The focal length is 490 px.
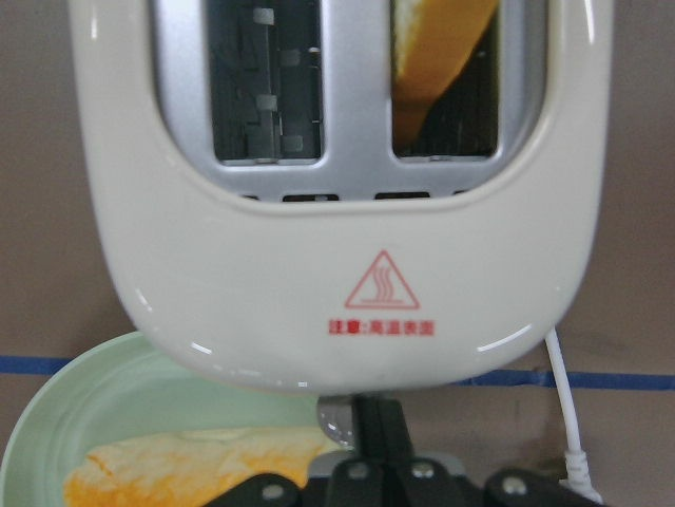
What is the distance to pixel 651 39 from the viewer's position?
0.272m

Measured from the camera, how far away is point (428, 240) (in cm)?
11.6

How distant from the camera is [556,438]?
295mm

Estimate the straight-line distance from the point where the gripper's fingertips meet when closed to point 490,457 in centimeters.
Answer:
16.8

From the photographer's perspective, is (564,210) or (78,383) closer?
(564,210)

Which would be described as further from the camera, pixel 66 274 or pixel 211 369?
pixel 66 274

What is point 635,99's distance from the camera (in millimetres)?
275

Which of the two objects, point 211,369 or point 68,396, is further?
point 68,396

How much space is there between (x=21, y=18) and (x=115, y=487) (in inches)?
9.38

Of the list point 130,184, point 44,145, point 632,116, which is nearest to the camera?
point 130,184

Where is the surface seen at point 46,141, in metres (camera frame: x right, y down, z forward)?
(-0.152, -0.058, 0.253)

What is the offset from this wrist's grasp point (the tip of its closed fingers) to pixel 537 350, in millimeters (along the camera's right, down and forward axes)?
(104, -1, 128)

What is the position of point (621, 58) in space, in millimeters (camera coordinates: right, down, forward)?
(157, -109, 272)

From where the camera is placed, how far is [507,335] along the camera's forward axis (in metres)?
0.121

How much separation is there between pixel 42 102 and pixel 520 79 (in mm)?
240

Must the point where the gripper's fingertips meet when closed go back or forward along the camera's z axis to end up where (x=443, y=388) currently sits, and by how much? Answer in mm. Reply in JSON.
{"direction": "forward", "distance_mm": 126}

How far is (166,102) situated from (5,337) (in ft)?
0.724

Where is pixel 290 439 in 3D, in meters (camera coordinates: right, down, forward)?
(-0.026, 0.098, 0.258)

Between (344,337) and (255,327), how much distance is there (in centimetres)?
2.1

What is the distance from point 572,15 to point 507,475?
10.5 cm

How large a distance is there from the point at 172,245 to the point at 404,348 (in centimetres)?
6.0

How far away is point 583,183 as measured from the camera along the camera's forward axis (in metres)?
0.117

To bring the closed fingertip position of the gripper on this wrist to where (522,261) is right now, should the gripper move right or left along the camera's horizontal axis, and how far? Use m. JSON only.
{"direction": "right", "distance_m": 0.032}

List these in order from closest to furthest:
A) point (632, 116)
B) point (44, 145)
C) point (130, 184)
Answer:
point (130, 184), point (44, 145), point (632, 116)

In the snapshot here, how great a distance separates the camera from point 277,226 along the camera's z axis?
0.113 m

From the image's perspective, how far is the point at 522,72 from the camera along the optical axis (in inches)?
4.53

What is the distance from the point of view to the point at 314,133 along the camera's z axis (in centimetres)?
12.2
